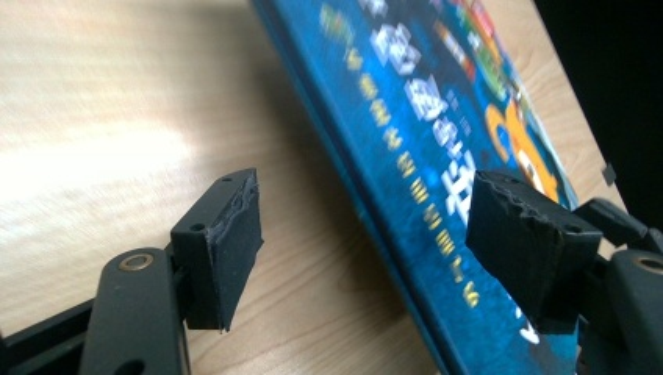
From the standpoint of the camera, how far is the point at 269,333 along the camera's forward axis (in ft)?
0.372

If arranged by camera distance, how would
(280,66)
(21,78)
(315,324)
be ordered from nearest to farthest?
(21,78)
(315,324)
(280,66)

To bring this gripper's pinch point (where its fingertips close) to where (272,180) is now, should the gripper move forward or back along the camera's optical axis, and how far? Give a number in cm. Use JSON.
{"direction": "forward", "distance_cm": 1.9}

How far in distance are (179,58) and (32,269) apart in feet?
0.259

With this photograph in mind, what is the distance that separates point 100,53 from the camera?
0.105 meters

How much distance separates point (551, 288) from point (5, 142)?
5.23 inches

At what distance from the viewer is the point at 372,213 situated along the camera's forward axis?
0.122 metres

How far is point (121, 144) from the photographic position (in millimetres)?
102

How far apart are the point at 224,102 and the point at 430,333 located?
0.381 feet

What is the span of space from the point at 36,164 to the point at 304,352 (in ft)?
0.322

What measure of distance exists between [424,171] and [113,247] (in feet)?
0.371

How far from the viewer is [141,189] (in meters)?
0.102

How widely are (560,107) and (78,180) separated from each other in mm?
467

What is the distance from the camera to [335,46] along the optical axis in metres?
0.127

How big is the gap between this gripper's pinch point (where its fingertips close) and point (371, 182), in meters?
0.011

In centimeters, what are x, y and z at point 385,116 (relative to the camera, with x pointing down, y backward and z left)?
(-2.7, -13.0, -2.1)

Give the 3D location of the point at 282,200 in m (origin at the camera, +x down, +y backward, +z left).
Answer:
(0.005, -0.131, 0.019)

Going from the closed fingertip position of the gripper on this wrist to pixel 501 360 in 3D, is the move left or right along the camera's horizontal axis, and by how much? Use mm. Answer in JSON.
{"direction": "right", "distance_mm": 60}

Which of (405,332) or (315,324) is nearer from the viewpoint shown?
(315,324)

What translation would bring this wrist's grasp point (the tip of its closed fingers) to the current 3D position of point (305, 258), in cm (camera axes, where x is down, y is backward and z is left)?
(2.5, -1.9, 2.0)

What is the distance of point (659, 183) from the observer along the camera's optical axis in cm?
46.1

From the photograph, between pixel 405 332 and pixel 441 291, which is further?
pixel 405 332

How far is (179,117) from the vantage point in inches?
4.52

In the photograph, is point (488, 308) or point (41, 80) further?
point (488, 308)

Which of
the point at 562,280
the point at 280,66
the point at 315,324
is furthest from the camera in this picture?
the point at 280,66

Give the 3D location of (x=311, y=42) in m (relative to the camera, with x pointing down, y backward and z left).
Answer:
(-0.051, -0.120, 0.007)

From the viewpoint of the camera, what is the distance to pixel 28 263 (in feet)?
0.269
